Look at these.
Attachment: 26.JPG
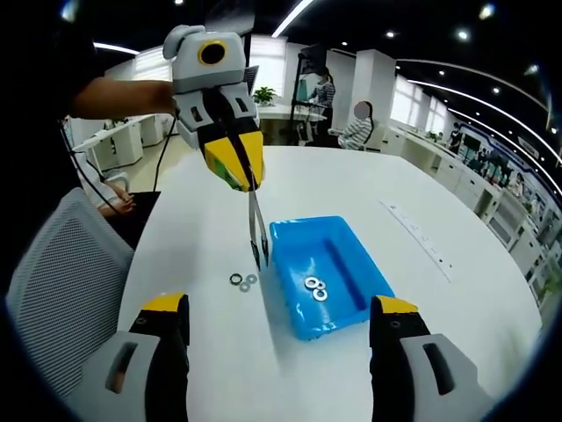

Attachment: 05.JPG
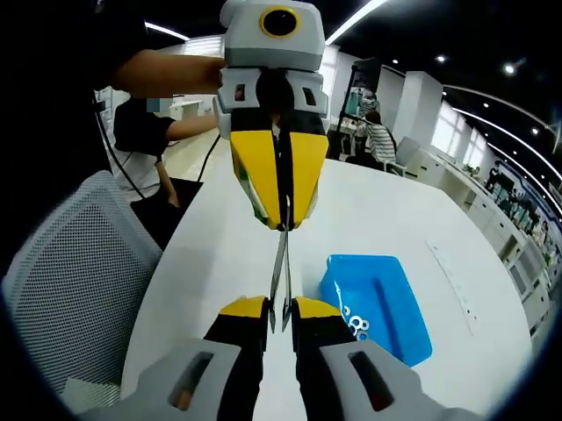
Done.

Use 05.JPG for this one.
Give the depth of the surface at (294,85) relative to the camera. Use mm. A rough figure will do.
roughly 109 millimetres
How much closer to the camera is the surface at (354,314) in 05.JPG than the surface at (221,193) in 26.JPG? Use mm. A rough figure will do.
205 millimetres
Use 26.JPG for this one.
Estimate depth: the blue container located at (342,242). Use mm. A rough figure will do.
roughly 283 millimetres
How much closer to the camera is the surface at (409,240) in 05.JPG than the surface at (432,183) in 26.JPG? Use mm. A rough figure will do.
301 millimetres
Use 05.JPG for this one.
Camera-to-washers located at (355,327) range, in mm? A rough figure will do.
roughly 194 millimetres
